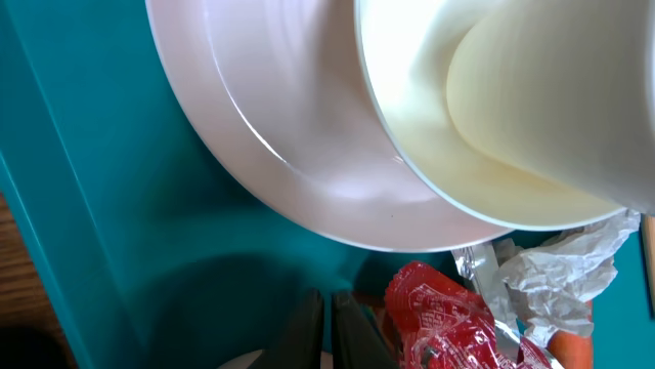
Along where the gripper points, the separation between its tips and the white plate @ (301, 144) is 2.1 in.
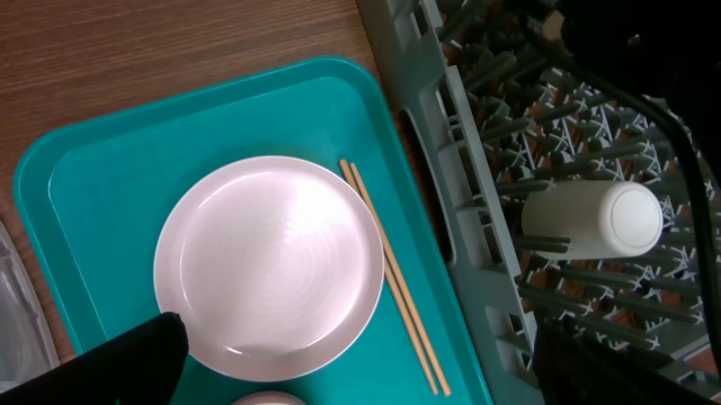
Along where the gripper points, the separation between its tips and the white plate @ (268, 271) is 7.4 in.
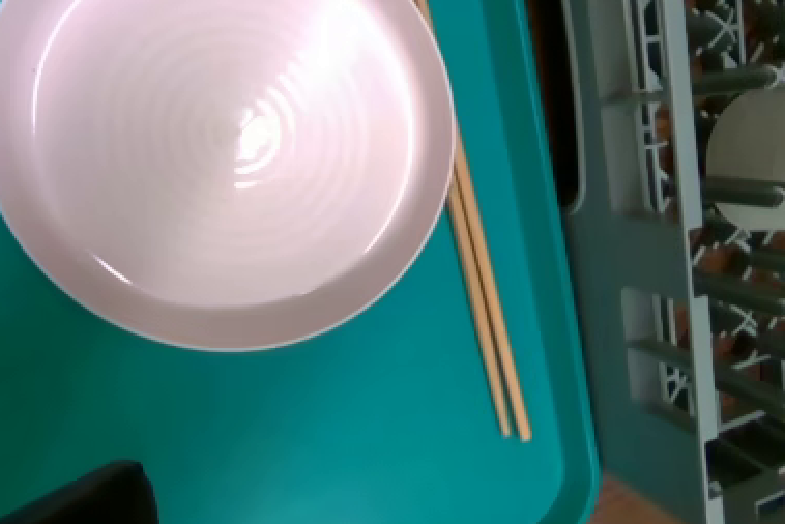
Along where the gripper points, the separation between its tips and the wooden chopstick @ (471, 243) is 9.3 in.
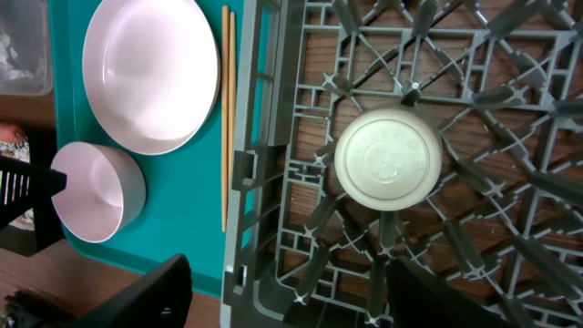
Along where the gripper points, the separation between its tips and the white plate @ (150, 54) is 11.2 in.
